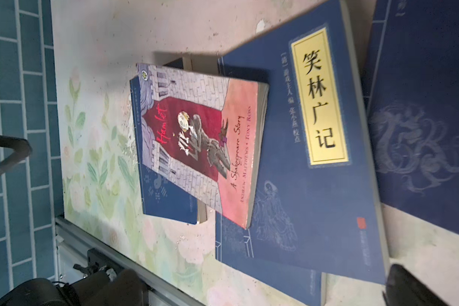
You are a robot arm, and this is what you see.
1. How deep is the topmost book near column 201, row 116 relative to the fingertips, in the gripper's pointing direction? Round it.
18 centimetres ahead.
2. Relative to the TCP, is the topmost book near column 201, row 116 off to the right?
no
